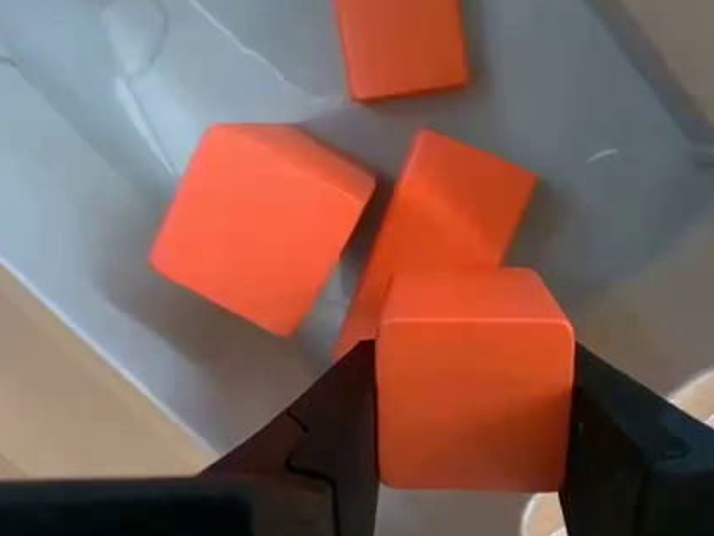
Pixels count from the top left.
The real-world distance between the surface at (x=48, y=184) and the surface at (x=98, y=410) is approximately 8.5 centimetres.
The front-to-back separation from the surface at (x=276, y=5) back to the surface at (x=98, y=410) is 4.3 centimetres.
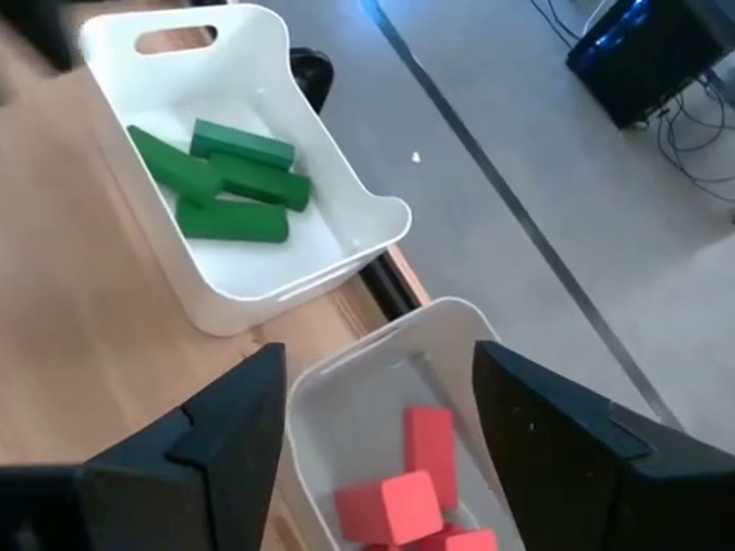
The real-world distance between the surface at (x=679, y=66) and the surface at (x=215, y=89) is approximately 244.7 centimetres.
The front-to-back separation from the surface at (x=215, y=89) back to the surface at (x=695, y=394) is 143.4 centimetres.
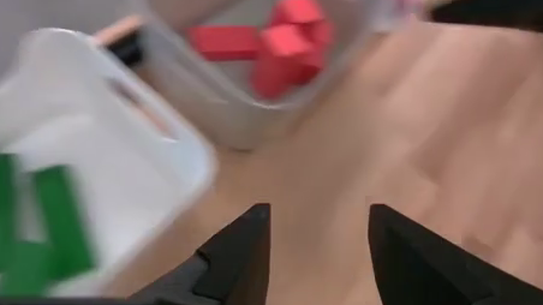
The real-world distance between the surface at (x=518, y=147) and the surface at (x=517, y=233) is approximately 10.9 centimetres.
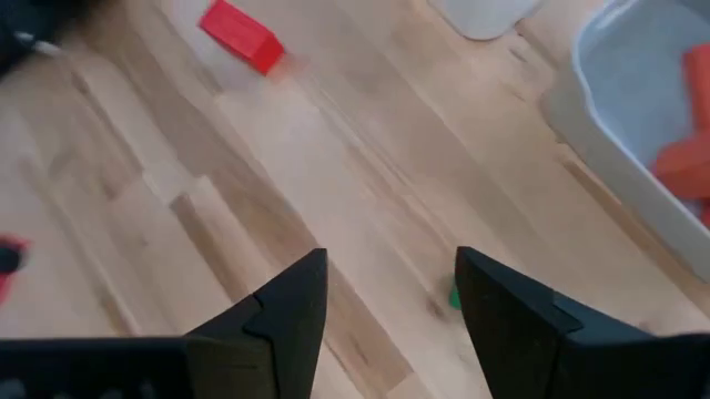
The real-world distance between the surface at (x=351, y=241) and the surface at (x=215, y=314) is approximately 12.8 centimetres.
